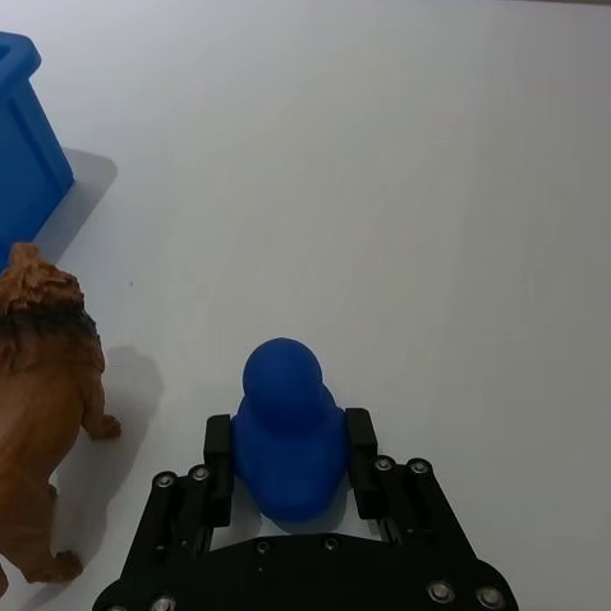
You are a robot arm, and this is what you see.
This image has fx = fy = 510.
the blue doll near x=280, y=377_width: 1.4 inches
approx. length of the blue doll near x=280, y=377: 2.2 inches
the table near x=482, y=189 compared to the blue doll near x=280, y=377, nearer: The blue doll
